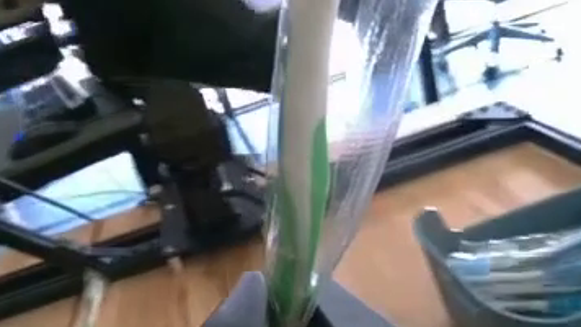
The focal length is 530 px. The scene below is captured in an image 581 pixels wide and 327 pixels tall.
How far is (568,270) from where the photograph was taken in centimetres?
37.0

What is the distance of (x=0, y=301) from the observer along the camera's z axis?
567mm

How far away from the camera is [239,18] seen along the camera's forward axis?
14.0cm

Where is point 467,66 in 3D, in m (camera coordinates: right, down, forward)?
(1.098, -0.602, 3.467)

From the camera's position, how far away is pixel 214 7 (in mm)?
141

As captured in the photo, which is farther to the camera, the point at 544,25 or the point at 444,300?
the point at 544,25

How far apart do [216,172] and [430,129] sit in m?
0.277

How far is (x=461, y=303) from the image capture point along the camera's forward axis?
341 mm

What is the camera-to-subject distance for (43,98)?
1.170 meters

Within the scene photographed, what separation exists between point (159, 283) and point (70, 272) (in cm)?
11.1

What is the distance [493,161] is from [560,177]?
0.252 ft

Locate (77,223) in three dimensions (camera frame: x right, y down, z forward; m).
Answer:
(-0.308, 0.086, 0.734)

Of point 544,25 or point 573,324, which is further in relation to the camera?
point 544,25

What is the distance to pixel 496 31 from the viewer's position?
3.441 metres

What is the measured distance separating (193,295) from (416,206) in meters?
0.245

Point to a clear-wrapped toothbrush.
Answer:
(302, 120)

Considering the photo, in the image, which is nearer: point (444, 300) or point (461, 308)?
point (461, 308)

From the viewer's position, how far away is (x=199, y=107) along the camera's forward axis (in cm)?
52.7
